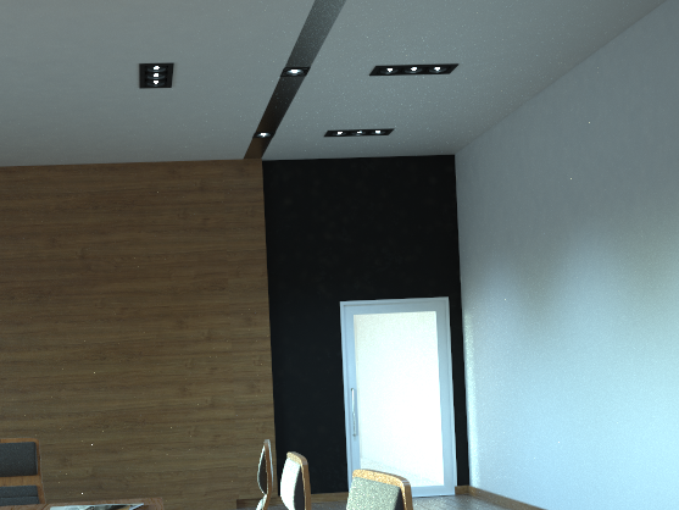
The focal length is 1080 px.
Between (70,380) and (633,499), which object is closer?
(633,499)

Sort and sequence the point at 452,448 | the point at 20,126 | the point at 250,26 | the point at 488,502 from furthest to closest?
the point at 452,448, the point at 488,502, the point at 20,126, the point at 250,26

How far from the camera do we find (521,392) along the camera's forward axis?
1022cm

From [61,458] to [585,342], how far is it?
5487 millimetres

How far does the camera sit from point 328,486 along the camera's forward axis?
11515 millimetres

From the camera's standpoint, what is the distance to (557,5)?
7.45m

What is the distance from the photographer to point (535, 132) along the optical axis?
9817 mm

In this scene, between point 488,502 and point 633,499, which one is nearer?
point 633,499

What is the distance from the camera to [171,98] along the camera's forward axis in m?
9.01

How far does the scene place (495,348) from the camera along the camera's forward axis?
1092 cm

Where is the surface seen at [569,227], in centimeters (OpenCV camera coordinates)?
(186, -21, 909)

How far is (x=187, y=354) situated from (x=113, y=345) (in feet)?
2.55

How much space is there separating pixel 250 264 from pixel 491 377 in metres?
2.78

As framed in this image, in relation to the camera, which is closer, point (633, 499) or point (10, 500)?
point (10, 500)

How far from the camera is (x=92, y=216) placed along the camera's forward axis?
1129cm

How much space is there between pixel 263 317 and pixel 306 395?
965mm

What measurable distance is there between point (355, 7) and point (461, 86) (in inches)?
91.6

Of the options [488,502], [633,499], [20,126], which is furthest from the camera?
[488,502]

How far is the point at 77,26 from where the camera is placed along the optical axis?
7.08 metres

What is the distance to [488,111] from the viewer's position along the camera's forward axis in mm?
10286

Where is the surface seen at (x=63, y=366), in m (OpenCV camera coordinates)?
(-2.88, 1.15, 11.06)

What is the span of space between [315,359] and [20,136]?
389cm

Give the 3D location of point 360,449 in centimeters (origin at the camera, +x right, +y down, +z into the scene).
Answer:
(23, 211, 1165)
